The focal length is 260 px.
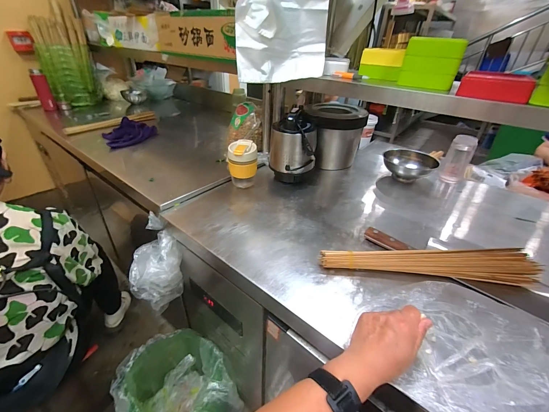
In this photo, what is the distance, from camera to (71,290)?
2.277ft

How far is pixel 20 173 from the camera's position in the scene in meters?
1.674

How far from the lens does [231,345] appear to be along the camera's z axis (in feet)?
2.474

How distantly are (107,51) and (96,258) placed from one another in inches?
66.70

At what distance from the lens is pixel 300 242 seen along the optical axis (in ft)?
1.902

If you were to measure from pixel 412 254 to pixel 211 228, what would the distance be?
1.410ft

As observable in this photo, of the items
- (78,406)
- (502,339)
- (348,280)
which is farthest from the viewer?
(78,406)

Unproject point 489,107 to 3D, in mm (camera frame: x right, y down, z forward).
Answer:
(988, -453, 1191)

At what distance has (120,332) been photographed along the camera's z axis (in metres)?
1.158

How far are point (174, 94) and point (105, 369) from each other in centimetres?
162.5

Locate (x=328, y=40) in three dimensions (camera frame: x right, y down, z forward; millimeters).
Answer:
(192, -584, 916)

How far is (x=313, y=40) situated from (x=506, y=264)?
68.9cm

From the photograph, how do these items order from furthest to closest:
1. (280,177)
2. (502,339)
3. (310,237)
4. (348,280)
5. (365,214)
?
(280,177) > (365,214) > (310,237) > (348,280) > (502,339)

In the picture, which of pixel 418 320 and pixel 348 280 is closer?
pixel 418 320

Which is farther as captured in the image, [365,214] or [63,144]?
[63,144]

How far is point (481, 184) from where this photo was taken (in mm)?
843

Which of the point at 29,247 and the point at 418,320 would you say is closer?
the point at 418,320

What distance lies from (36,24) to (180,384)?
1.993m

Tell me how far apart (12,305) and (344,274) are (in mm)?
717

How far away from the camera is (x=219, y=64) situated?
1.090 meters

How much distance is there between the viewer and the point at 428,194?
0.854 m

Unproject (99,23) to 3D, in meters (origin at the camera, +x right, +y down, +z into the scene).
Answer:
(-1.006, -1.050, 1.490)

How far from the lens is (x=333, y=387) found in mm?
305
